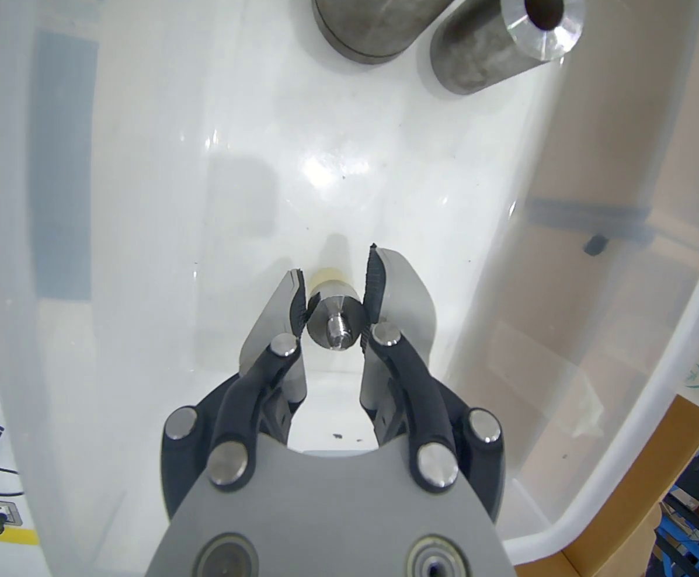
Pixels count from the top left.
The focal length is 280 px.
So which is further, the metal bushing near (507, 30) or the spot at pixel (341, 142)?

Measured from the camera, the farther of the metal bushing near (507, 30) and the spot at pixel (341, 142) is the spot at pixel (341, 142).

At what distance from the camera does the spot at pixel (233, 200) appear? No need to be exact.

The camera depth at the spot at pixel (233, 200) is 134 millimeters.

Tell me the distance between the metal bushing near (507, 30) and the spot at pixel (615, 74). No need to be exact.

The spot at pixel (615, 74) lies at a distance from the metal bushing near (507, 30) of about 77 millimeters.

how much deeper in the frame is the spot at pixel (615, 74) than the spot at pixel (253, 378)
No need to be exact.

The additional distance from the camera to the spot at pixel (615, 74), beyond the spot at pixel (253, 378), is 34 millimeters.

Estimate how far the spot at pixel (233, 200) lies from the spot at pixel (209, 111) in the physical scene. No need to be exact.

The distance separating the spot at pixel (209, 111) and the spot at pixel (233, 200) is roughly 40 millimeters.

